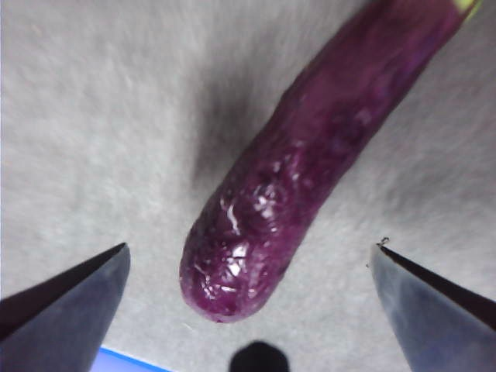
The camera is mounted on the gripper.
For a straight-on approach to the eggplant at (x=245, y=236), what lateral and vertical repositioning does the gripper need first? 0.3cm left; 1.3cm up.
